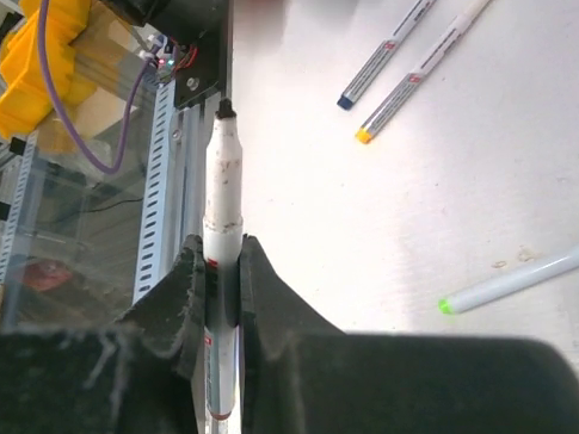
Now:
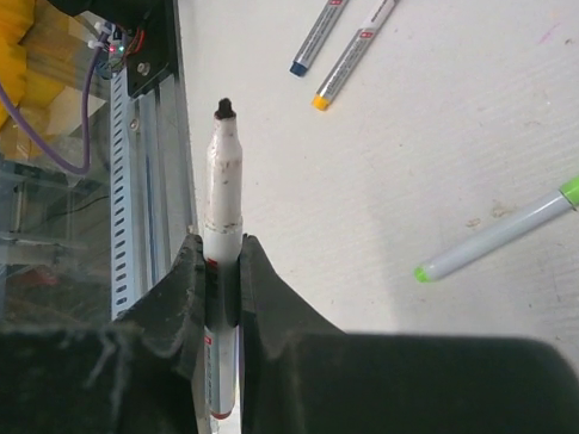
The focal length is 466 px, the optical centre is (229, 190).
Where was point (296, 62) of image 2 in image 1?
[344, 96]
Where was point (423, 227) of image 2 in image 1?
[450, 262]
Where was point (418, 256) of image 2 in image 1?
[443, 290]
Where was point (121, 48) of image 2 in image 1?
[171, 61]
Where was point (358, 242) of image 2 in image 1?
[386, 270]
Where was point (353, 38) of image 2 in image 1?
[402, 81]
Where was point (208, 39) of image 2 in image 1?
[259, 64]
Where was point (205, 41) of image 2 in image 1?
[256, 65]
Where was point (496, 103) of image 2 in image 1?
[532, 156]
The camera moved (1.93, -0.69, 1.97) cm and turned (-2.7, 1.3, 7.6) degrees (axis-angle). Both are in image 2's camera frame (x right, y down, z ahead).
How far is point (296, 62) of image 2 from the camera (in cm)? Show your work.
Same point in image 1: (344, 96)
Lens distortion: small
Corrected for the turn = (344, 96) rotated by (2.7, -1.3, -7.6) degrees = (319, 60)
Shift in x = 319 - 296 = 23 px
Pixels from centre = 319 - 229 = 90 px
Depth = (focal length × move right - pixels from centre × move ahead) / shift = (466 × 1.93 - 90 × 1.97) / 23 = (899.38 - 177.3) / 23 = 722.08 / 23 = 31.4 cm
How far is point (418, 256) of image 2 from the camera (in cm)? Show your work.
Same point in image 1: (443, 290)
Lens distortion: small
Corrected for the turn = (443, 290) rotated by (2.7, -1.3, -7.6) degrees = (438, 239)
Shift in x = 438 - 418 = 20 px
Pixels from centre = 438 - 229 = 209 px
Depth = (focal length × move right - pixels from centre × move ahead) / shift = (466 × 1.93 - 209 × 1.97) / 20 = (899.38 - 411.73) / 20 = 487.65 / 20 = 24.4 cm
